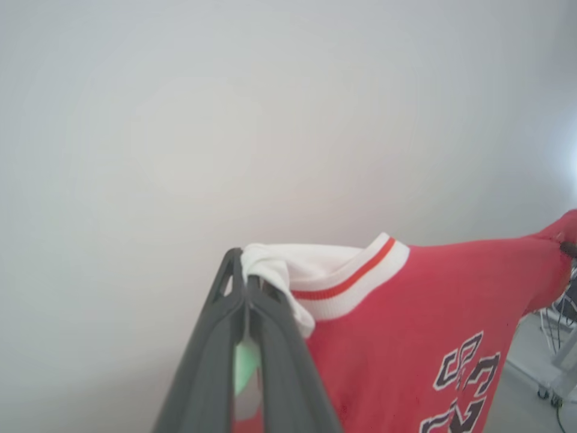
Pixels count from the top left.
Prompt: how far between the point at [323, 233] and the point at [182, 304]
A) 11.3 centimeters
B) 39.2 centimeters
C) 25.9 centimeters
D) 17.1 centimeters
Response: D

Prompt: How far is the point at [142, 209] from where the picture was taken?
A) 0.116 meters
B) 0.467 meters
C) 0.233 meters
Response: C

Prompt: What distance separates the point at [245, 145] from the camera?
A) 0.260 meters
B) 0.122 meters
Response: A

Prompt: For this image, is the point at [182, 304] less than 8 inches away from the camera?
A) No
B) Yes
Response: A

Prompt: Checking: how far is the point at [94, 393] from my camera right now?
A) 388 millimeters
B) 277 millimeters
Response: B

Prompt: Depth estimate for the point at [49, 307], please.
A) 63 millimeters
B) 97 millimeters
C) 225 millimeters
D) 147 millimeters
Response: C

